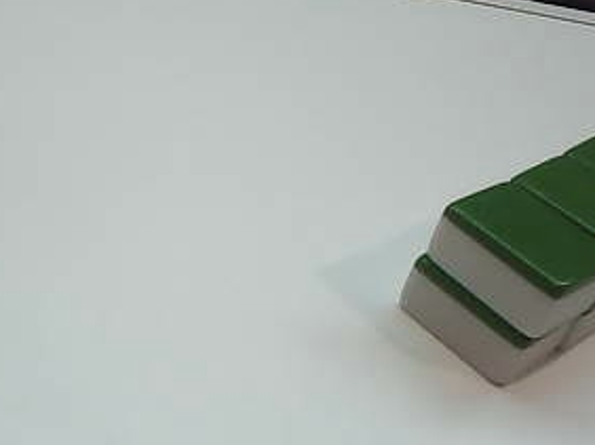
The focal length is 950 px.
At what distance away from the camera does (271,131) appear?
1.274 feet

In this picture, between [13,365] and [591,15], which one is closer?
[13,365]

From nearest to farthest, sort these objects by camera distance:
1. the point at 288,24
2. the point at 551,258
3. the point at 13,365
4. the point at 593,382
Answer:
the point at 13,365, the point at 551,258, the point at 593,382, the point at 288,24

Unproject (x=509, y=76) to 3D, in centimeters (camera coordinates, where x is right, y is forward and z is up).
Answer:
(10.2, 48.2, 7.1)

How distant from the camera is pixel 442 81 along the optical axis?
18.14 inches

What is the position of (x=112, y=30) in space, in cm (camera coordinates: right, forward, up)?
(-8.2, 42.2, 8.6)

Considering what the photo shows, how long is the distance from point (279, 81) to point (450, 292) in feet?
0.508

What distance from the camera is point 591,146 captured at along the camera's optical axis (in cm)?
34.9

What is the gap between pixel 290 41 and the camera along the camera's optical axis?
45.7cm

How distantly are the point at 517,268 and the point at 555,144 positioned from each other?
0.551 feet

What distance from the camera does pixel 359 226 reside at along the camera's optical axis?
35.2 cm

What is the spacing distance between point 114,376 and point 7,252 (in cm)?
5.9

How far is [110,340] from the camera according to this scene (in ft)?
0.901

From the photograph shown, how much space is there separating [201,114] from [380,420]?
0.522 feet

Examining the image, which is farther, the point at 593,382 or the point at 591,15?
the point at 591,15

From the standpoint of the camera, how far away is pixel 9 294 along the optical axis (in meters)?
0.278

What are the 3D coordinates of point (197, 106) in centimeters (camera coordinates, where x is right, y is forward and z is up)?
(-4.1, 38.9, 4.7)

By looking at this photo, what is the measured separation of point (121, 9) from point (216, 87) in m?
0.071

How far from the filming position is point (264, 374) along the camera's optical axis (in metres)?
0.281

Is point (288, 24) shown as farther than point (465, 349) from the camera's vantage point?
Yes

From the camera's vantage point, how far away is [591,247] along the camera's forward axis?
29.8 centimetres

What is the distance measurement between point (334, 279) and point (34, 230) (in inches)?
3.97

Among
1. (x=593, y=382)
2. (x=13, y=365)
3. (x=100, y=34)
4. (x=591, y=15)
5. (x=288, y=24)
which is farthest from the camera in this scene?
(x=591, y=15)
